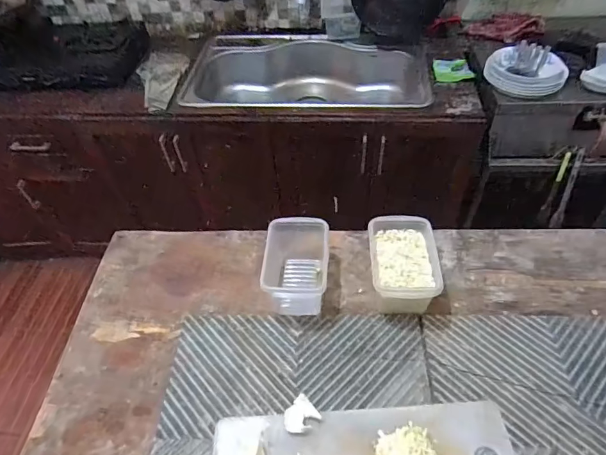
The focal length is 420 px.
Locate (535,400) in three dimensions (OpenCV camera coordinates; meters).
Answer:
(0.331, 0.245, 0.593)

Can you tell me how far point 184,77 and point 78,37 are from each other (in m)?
0.653

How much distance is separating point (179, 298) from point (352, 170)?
0.837 m

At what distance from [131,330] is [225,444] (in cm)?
27.3

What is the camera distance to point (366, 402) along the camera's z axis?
2.003ft

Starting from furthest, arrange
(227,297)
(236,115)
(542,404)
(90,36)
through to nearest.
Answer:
(90,36), (236,115), (227,297), (542,404)

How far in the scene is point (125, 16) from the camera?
1703 millimetres

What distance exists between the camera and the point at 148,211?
159.4cm

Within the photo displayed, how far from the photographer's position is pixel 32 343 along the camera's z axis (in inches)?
69.07

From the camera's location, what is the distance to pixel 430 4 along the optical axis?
148.6 centimetres

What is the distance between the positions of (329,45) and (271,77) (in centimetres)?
26.9

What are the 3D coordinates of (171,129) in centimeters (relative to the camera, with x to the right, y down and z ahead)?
(-44.8, -33.4, 142.2)

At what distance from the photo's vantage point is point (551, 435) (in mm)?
560

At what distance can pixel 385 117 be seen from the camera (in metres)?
1.317

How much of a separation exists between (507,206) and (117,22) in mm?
1675

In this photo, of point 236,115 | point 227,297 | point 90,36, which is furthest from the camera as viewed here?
point 90,36

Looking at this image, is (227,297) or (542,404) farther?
(227,297)

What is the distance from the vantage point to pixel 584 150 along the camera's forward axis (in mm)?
1249

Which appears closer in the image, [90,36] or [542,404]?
[542,404]

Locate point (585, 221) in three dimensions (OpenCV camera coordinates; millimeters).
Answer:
(969, -21, 1432)

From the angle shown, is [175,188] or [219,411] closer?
[219,411]

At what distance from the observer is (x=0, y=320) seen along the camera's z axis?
6.101 ft

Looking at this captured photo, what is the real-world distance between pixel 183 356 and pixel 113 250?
1.018ft
